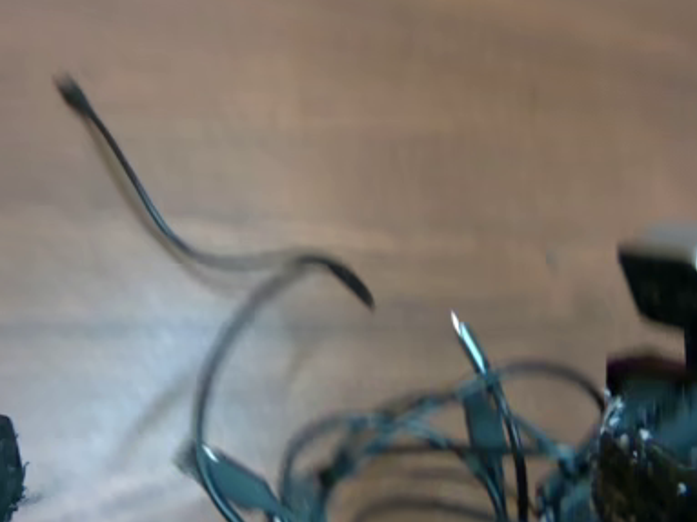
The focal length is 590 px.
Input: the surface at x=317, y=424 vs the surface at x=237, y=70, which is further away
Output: The surface at x=237, y=70
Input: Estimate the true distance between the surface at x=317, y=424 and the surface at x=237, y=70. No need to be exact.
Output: 11 inches
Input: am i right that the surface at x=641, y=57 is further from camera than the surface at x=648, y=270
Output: Yes
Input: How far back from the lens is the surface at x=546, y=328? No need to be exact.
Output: 20 inches
